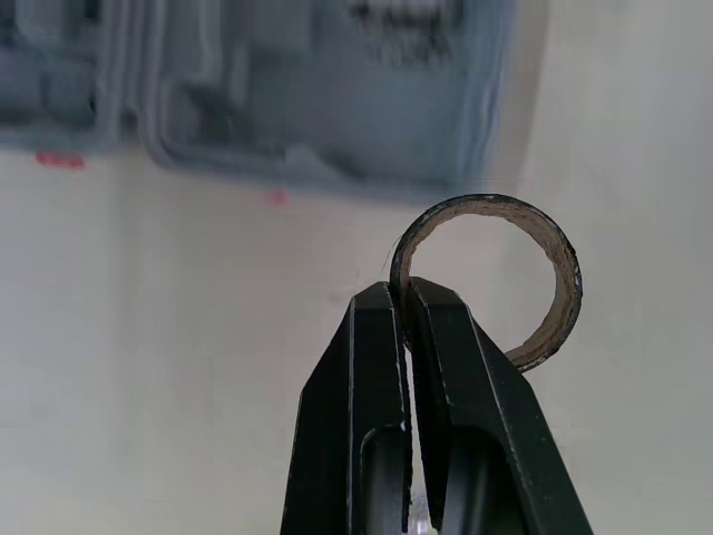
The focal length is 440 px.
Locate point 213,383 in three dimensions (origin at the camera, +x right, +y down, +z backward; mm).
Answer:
(-55, 44, -165)

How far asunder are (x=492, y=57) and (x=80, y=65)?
13.7 centimetres

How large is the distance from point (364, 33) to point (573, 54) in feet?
0.229

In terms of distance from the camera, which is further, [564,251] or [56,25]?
[56,25]

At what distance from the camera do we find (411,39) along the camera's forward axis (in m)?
0.141

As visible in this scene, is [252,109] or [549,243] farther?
[252,109]

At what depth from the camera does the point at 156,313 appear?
6.43 inches

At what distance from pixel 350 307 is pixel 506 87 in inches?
4.17

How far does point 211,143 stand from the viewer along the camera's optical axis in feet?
0.477

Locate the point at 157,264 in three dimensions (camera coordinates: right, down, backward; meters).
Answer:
(-0.074, -0.001, -0.160)

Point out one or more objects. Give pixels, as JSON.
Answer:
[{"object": "brown tape roll", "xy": [491, 280]}]

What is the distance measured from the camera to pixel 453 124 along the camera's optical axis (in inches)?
5.65

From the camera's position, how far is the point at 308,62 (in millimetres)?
145

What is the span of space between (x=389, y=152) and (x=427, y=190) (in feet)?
0.059

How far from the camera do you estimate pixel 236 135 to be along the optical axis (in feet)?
0.483

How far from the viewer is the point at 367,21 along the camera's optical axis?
0.141 metres

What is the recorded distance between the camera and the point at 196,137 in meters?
0.144
